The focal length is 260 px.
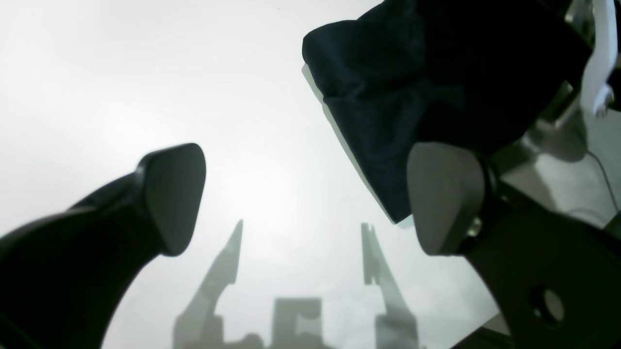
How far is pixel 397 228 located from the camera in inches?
9.34

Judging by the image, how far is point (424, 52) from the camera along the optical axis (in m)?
0.276

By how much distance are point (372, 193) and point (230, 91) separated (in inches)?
6.67

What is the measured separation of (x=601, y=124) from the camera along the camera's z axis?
284 mm

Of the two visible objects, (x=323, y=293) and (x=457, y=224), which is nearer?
(x=457, y=224)

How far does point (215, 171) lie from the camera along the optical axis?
23.7cm

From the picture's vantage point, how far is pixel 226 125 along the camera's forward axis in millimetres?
248

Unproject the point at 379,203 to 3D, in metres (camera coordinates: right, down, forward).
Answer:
(0.058, 0.024, 0.241)

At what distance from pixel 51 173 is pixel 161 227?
9.67 inches

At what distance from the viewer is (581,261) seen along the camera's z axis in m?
0.046

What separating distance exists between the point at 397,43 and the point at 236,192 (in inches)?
8.82

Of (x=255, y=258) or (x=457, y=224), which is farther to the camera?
(x=255, y=258)

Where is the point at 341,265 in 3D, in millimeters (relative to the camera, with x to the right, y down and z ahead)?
(22, 75, 225)

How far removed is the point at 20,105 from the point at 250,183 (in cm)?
22.6

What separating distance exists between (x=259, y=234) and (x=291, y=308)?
6.5 cm

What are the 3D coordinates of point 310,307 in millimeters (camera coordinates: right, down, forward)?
(-4, 106, 214)

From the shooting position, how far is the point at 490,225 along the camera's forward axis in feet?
0.217

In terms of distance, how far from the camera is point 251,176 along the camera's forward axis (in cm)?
23.8

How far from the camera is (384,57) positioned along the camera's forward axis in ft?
0.882

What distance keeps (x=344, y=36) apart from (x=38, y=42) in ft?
1.001
